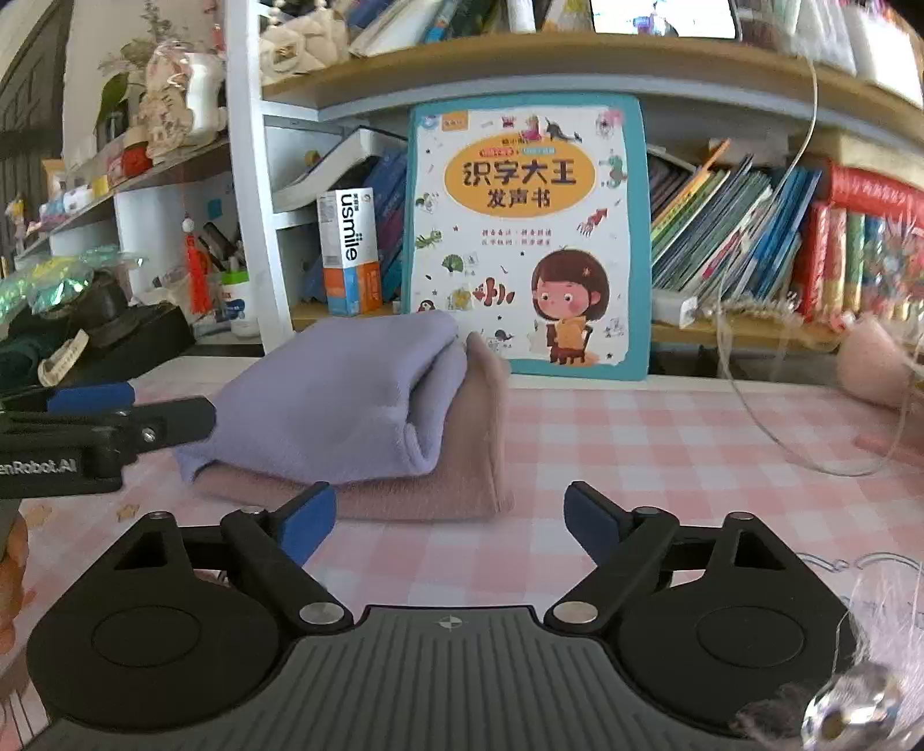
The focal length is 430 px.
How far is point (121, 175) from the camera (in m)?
0.54
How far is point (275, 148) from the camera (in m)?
0.46
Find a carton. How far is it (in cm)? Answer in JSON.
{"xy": [350, 252], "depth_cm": 45.1}
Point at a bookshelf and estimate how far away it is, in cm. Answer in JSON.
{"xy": [578, 64], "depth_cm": 34.2}
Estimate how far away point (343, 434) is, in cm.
21.9
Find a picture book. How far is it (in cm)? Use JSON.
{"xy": [523, 237], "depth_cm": 38.2}
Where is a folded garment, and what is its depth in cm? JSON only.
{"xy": [341, 399], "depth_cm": 25.6}
